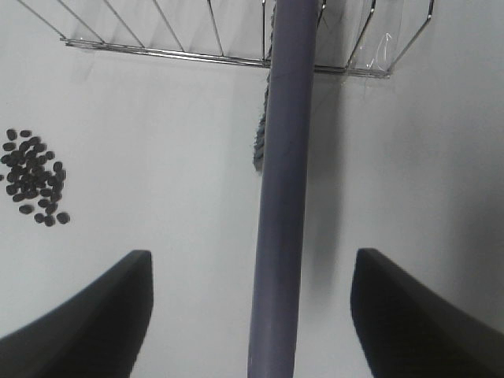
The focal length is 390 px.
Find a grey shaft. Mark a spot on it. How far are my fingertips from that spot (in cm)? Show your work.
Where the fingertips would meet: pixel (252, 277), depth ≈ 12.0 cm
Grey shaft: pixel (277, 279), depth ≈ 21.4 cm
Forward = object depth - fingertip depth = 21.4 - 12.0 = 9.4 cm
Right of the fingertips ≈ 1.4 cm
Down from the fingertips ≈ 2.5 cm
Total distance = √(forward² + right² + down²) = √(9.4² + 1.4² + 2.5²) = 9.8 cm
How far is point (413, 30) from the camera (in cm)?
35.1
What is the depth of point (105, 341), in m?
0.084
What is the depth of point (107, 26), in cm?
36.5
